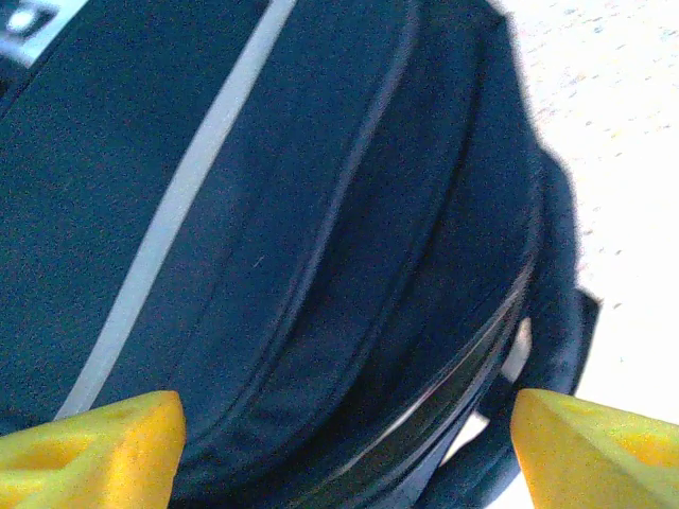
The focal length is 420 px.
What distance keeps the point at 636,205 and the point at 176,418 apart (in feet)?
0.730

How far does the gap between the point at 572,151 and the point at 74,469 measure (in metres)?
0.238

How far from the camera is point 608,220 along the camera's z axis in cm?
20.5

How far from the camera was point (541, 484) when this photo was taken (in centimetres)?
8.1

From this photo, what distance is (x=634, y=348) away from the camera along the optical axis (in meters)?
0.192

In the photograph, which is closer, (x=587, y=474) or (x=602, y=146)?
(x=587, y=474)

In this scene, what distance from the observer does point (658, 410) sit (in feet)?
0.610

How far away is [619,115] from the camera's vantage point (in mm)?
212

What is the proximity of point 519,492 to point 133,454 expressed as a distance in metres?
0.184

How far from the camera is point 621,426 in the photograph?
7.1 centimetres

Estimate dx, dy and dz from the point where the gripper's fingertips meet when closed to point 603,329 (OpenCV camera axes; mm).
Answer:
(124, -1, 103)

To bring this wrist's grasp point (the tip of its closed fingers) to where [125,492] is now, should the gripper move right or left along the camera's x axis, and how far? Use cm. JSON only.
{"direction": "left", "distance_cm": 3.8}

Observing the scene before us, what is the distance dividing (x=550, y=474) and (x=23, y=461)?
92mm

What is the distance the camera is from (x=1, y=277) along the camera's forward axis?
0.552 ft

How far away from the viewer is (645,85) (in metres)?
0.212

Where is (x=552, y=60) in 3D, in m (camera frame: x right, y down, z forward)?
(0.115, -0.108, 0.225)

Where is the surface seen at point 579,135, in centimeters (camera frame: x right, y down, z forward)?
(12.5, -6.5, 21.5)

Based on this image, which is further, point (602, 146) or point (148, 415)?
point (602, 146)

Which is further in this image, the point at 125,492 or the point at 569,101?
the point at 569,101

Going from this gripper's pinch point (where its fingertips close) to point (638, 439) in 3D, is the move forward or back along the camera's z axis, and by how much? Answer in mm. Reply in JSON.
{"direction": "back", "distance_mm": 23}

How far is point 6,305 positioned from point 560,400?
0.646 feet

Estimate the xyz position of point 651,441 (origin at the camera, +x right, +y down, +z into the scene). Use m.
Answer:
(0.053, 0.031, 0.070)

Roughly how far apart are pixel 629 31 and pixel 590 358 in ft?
0.570

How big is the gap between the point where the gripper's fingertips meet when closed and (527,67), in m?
0.219

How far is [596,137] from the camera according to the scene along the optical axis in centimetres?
21.3
